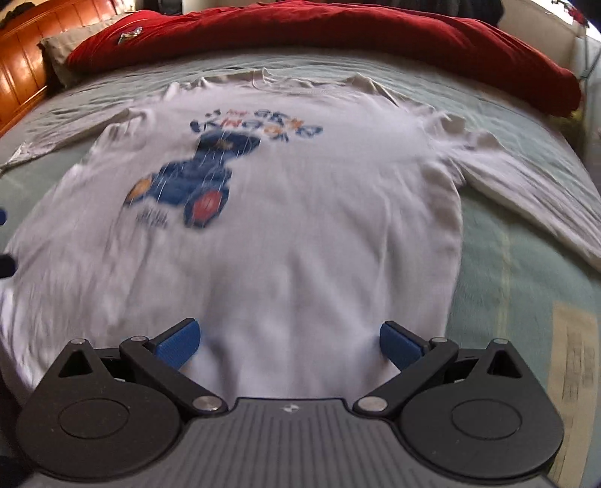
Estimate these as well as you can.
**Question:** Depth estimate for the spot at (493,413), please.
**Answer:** roughly 0.044 m

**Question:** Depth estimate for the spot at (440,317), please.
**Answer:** roughly 0.144 m

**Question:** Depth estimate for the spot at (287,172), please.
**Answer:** roughly 0.213 m

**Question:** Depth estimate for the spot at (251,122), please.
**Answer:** roughly 0.263 m

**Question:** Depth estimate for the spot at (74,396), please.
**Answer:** roughly 0.047 m

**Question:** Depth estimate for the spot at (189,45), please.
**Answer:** roughly 0.574 m

